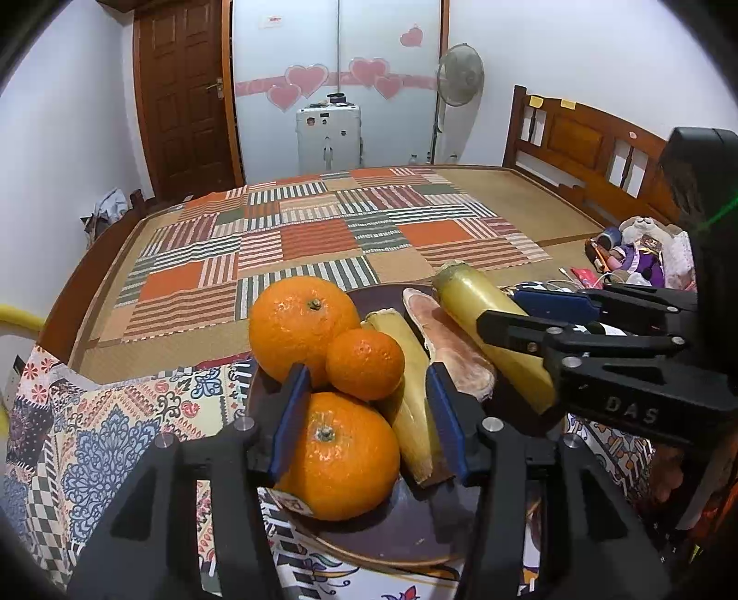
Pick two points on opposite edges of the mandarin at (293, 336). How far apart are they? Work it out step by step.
Physical size ≈ 6.3 cm
Opposite edges: (271, 376), (326, 280)
Size in the image = √((326 - 271)² + (376 - 280)²) = 111 px
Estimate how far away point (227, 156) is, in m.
1.99
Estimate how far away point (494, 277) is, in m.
0.59
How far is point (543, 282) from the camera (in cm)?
57.8
